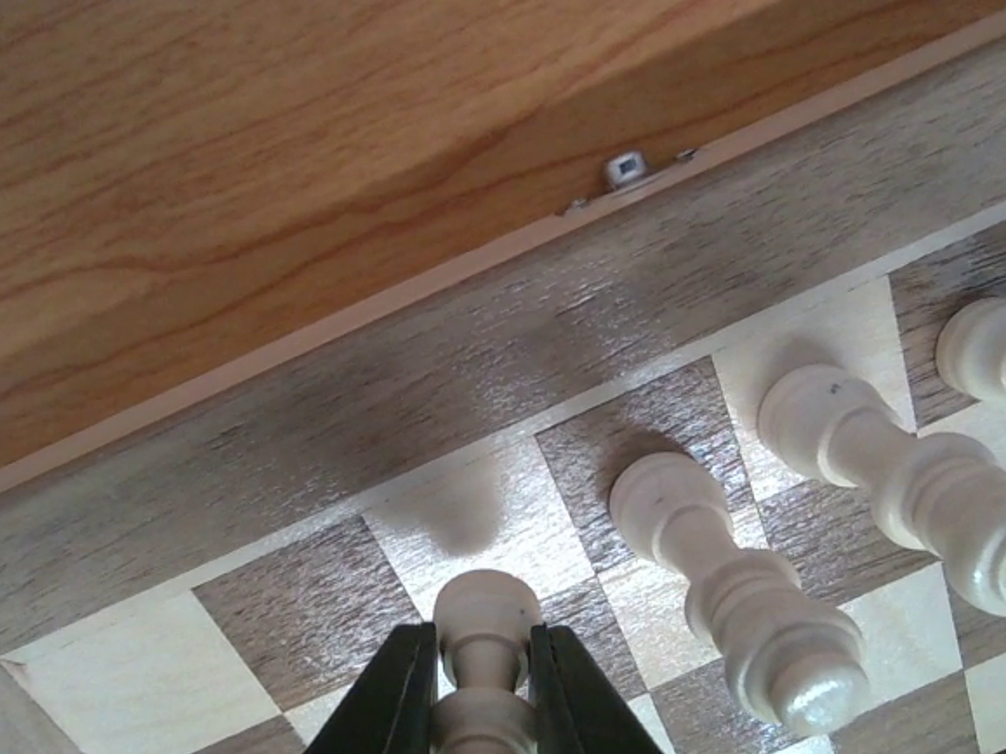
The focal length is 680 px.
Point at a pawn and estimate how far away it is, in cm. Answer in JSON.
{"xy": [789, 647], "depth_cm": 7.2}
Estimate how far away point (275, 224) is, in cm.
11.5
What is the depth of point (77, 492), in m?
0.102
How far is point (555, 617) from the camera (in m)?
0.121
